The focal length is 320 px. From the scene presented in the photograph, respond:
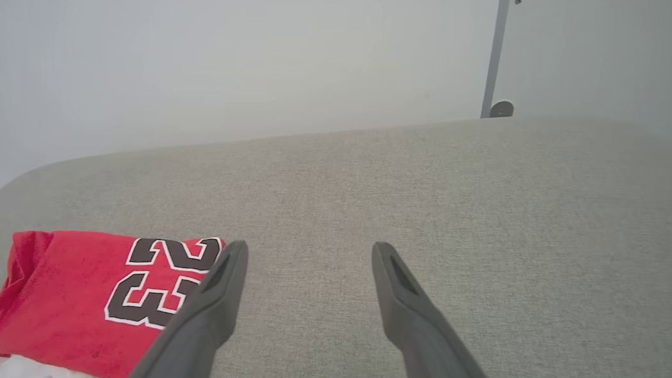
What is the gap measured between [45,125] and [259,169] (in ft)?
2.414

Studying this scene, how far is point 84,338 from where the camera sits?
208 mm

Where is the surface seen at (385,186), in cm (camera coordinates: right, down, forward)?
(5.2, -0.2, 34.5)

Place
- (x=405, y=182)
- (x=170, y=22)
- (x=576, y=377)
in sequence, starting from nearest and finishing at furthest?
(x=576, y=377)
(x=405, y=182)
(x=170, y=22)

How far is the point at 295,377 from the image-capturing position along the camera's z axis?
8.23 inches

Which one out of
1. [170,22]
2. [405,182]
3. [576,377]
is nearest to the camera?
[576,377]

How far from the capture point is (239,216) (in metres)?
0.337

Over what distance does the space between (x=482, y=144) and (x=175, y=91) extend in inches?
23.78

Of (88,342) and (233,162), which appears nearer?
(88,342)

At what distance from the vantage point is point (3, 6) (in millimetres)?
571

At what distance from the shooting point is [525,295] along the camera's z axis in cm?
23.6

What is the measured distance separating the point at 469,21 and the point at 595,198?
377mm

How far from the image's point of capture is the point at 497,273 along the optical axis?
25.2 cm

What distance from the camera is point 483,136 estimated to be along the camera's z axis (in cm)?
41.1

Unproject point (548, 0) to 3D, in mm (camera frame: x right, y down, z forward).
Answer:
(358, -318, 584)

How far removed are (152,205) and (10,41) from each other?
0.618 m

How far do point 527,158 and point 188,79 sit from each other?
61.6 cm

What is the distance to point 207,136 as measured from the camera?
728 millimetres

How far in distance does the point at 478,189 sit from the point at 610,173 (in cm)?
13.2

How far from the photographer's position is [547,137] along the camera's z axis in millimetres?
396

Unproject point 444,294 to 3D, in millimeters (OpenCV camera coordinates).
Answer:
(82, 80, 242)

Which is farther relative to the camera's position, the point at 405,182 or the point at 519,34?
the point at 519,34

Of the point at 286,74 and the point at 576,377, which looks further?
the point at 286,74
